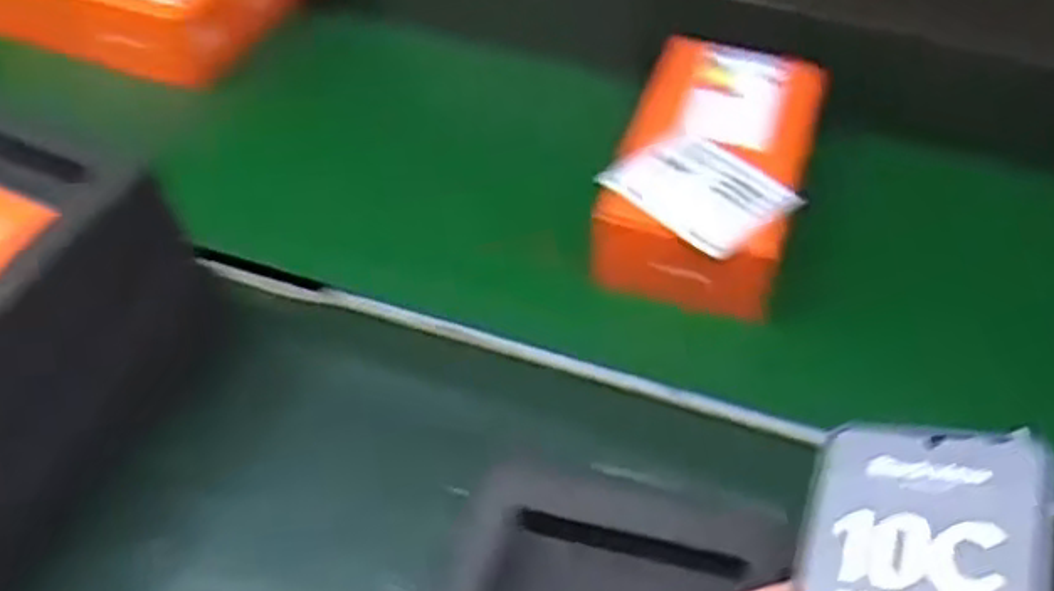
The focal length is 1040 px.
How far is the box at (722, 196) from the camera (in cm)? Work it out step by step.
Edge pixels: (734, 47), (674, 306)
True size ≈ 16.8 cm
Apparent size = sqrt((734 - 674)^2 + (306 - 47)^2) = 266 px
Distance = focal length * true size / apparent size = 1040 * 16.8 / 266 = 65.7 cm
